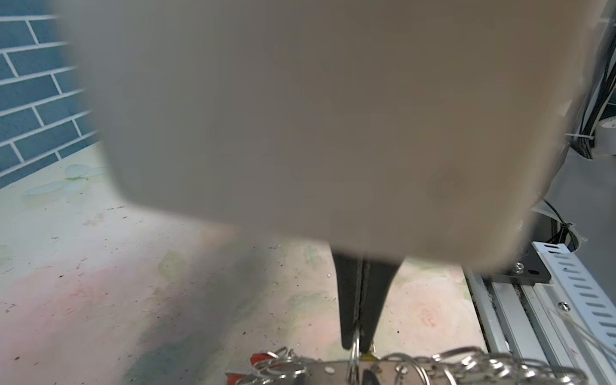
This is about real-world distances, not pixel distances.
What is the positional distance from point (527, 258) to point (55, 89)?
32.95 inches

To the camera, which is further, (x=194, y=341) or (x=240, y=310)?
(x=240, y=310)

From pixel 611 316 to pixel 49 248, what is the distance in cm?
62.9

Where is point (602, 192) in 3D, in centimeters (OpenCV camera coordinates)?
(47.0, -0.1, 42.4)

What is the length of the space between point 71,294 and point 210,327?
0.536 ft

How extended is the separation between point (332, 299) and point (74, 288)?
10.87 inches

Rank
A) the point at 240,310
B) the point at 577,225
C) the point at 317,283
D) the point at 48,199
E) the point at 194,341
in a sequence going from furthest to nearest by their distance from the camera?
1. the point at 48,199
2. the point at 577,225
3. the point at 317,283
4. the point at 240,310
5. the point at 194,341

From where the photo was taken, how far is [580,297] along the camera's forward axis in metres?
0.267

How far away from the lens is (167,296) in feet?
1.003

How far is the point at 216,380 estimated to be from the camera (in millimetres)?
229

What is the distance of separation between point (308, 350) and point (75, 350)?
20.4 cm

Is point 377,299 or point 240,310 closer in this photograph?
point 377,299

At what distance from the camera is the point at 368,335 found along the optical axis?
0.074m

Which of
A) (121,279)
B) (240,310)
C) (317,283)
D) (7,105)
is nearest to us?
(240,310)

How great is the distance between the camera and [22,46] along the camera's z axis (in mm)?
569

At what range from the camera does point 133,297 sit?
0.309 m

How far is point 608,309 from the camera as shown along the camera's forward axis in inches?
9.98

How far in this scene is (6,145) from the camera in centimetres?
54.5

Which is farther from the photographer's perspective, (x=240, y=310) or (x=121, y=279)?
(x=121, y=279)

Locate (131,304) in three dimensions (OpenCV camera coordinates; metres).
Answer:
(-0.176, 0.107, 0.300)

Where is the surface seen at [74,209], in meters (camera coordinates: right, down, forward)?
(-0.339, 0.025, 0.453)

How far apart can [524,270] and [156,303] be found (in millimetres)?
389

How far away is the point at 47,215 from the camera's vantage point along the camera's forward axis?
445 mm
